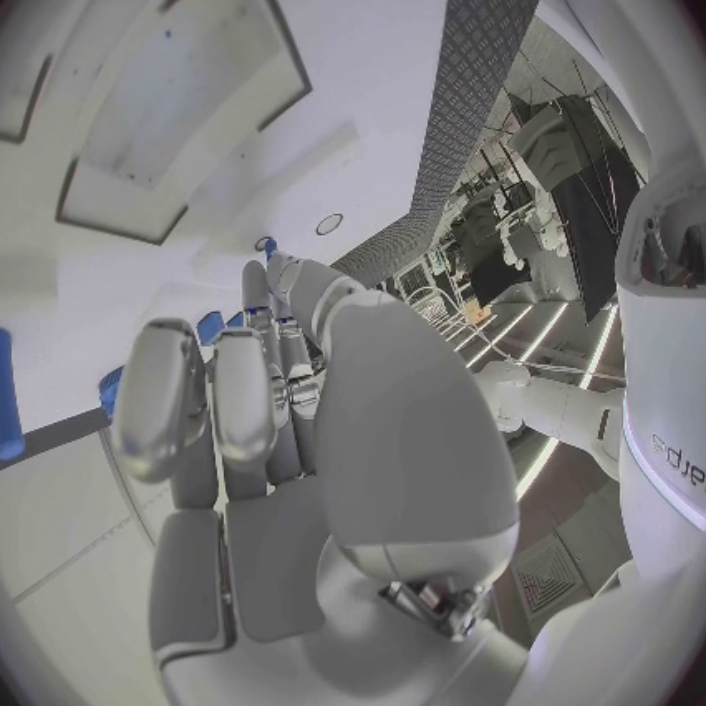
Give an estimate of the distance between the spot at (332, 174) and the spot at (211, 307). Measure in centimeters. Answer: 12.5
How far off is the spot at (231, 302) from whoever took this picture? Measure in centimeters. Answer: 17.1
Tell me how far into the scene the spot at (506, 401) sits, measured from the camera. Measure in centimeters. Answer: 39.5
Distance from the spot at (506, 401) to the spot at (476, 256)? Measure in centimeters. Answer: 237.4
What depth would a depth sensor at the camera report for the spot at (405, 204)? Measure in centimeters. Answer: 21.3
